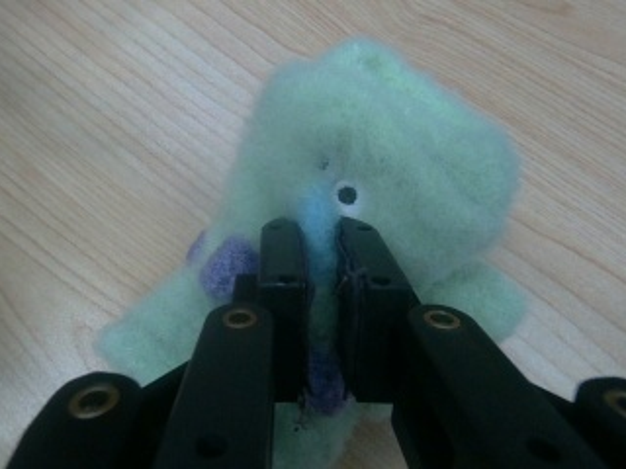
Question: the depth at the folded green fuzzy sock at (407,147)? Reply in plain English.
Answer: Looks like 8.5cm.

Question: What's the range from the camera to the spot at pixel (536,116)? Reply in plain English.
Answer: 17.2cm or so.

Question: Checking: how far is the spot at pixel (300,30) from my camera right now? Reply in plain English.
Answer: About 17.2cm.

